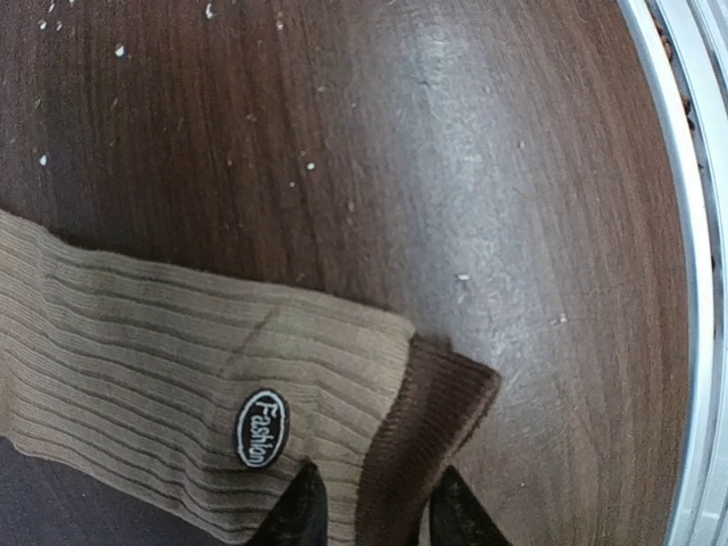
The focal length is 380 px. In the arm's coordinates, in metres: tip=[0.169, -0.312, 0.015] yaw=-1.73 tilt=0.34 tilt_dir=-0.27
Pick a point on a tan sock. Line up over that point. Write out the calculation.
Tan sock: pixel (134, 361)
Going straight down, the gripper lands at: (377, 482)
Offset right in the image ≈ -0.070 m
Offset up in the image ≈ 0.030 m
Image right, in the arm's axes = (cos(yaw), sin(yaw)) = (cos(-1.73), sin(-1.73)) = (-0.159, -0.987)
Image up, in the arm's axes = (-sin(yaw), cos(yaw)) = (0.987, -0.159)
Move = offset right * image right + offset up * image up = -0.070 * (-0.159, -0.987) + 0.030 * (0.987, -0.159) = (0.041, 0.064) m
Target = tip + move = (0.169, -0.312) + (0.041, 0.064) = (0.210, -0.248) m
Distance to move = sqrt(0.041^2 + 0.064^2) = 0.076 m
Lined up before the move (within 0.02 m)? 0.076 >= 0.02, so no
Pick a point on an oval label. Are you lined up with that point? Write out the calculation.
Oval label: pixel (264, 425)
Going straight down, the gripper lands at: (377, 482)
Offset right in the image ≈ -0.030 m
Offset up in the image ≈ 0.015 m
Image right, in the arm's axes = (cos(yaw), sin(yaw)) = (cos(-1.73), sin(-1.73)) = (-0.159, -0.987)
Image up, in the arm's axes = (-sin(yaw), cos(yaw)) = (0.987, -0.159)
Move = offset right * image right + offset up * image up = -0.030 * (-0.159, -0.987) + 0.015 * (0.987, -0.159) = (0.020, 0.027) m
Target = tip + move = (0.169, -0.312) + (0.020, 0.027) = (0.189, -0.285) m
Distance to move = sqrt(0.020^2 + 0.027^2) = 0.034 m
Lined up (within 0.02 m)? 0.034 >= 0.02, so no
